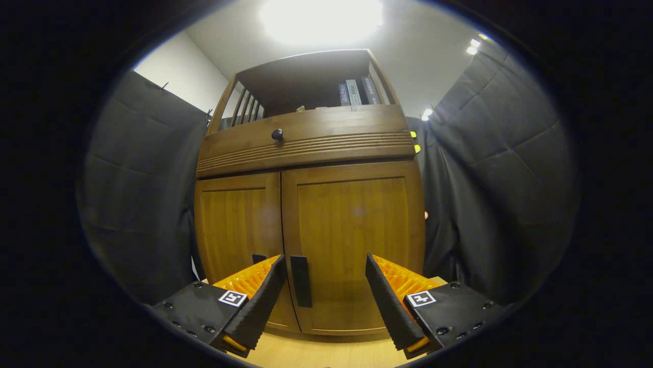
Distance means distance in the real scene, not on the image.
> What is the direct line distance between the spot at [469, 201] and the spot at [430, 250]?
49.6 cm
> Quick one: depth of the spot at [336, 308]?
26.9 cm
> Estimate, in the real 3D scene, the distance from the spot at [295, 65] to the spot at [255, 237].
73.3 cm
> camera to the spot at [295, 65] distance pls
50.2 cm
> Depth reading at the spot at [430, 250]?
93.9 cm
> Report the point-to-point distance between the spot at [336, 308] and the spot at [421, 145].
130.3 cm
